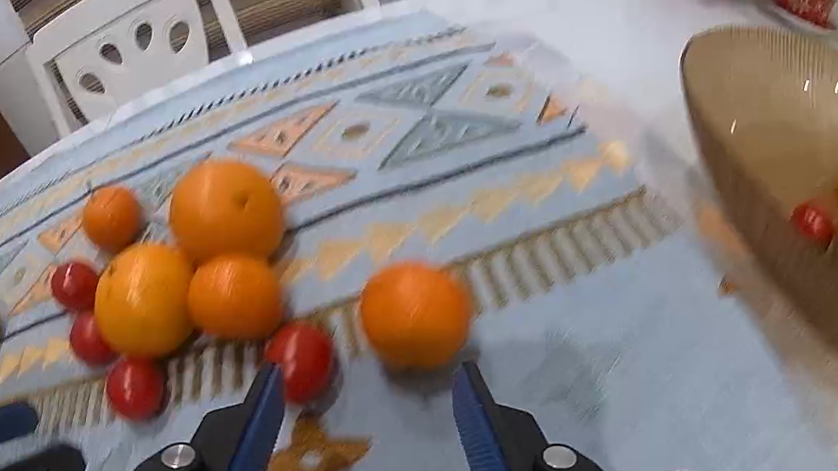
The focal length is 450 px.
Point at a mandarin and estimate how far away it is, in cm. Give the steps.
Location: (413, 314)
Edge pixels: (358, 316), (474, 316)
Size in the image = 474 - 358 = 116 px
Real size ≈ 4.0 cm
Depth = focal length * real size / size in the image = 450 * 4.0 / 116 = 15.5 cm
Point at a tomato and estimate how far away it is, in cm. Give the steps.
Location: (302, 361)
Edge pixels: (286, 324), (322, 395)
Size in the image = sqrt((322 - 286)^2 + (395 - 324)^2) = 80 px
Real size ≈ 3.0 cm
Depth = focal length * real size / size in the image = 450 * 3.0 / 80 = 16.9 cm
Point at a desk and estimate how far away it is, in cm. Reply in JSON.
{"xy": [618, 23], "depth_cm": 35.7}
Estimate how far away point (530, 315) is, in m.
0.169
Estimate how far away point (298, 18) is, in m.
1.588
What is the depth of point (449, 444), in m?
0.144
